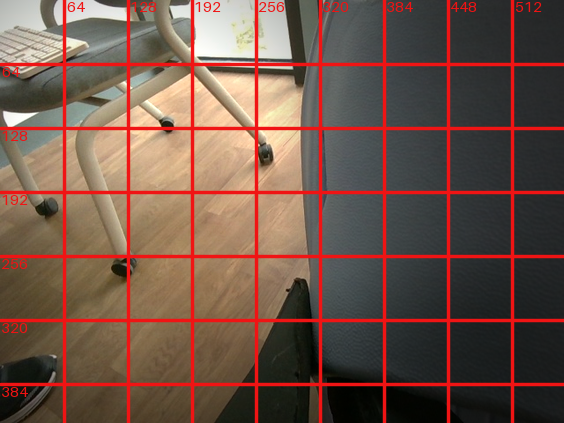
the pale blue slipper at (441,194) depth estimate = 5.9 cm
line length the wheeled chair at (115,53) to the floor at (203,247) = 44.6 cm
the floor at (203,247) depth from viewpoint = 84.9 cm
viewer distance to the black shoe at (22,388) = 63.9 cm
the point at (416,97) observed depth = 6.3 cm
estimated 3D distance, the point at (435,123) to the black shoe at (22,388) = 83.4 cm
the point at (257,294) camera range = 71.8 cm
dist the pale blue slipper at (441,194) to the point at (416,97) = 1.8 cm
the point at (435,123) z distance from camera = 6.1 cm
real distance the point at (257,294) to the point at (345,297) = 66.8 cm
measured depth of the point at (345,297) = 6.9 cm
